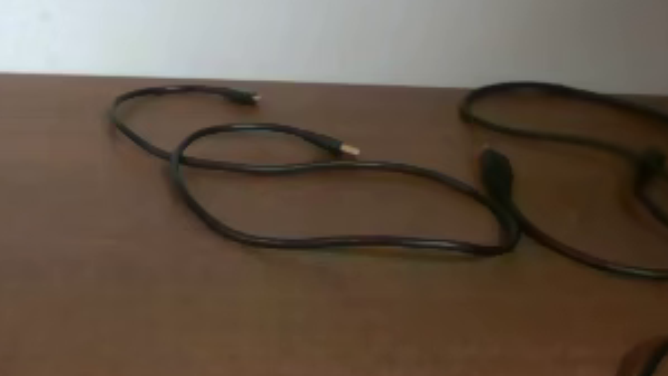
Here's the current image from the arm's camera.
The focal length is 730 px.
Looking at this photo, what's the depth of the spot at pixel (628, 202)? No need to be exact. approx. 53 cm
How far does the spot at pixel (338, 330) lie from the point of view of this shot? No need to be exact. approx. 37 cm
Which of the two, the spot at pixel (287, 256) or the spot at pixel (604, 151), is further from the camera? the spot at pixel (604, 151)
